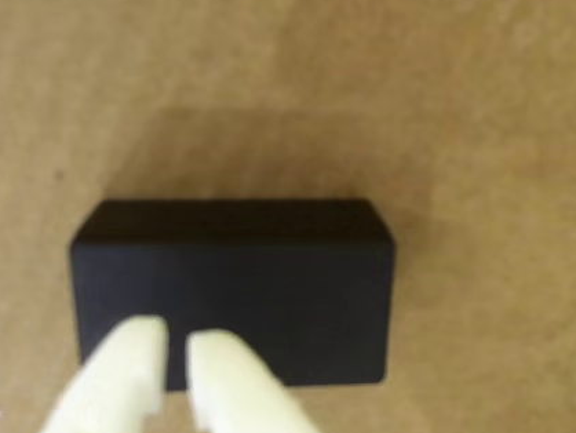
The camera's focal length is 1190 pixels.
**Tell me how far into the scene the spot at pixel (137, 152) sits, measured from the camera. (Unit: centimeters) Answer in a sentence.**
The depth is 15.7 centimeters.

**Depth to the spot at pixel (284, 127), please. (Unit: centimeters) Tell me briefly.**
Maybe 15.7 centimeters.

**What's the camera depth reading for the spot at pixel (182, 321), in centimeters? Tell me briefly.**
Around 14.7 centimeters.

**Range to the spot at pixel (375, 113), in centimeters? Tell me briefly.**
15.7 centimeters or so.

**For this image, is the spot at pixel (500, 32) less than 20 centimeters away from the camera? Write 1 for yes and 0 for no.**
1

**Could you tell me how far apart the spot at pixel (375, 113) and the spot at pixel (284, 127) really are, in centimeters? Tell me briefly.**
Looks like 1.2 centimeters.

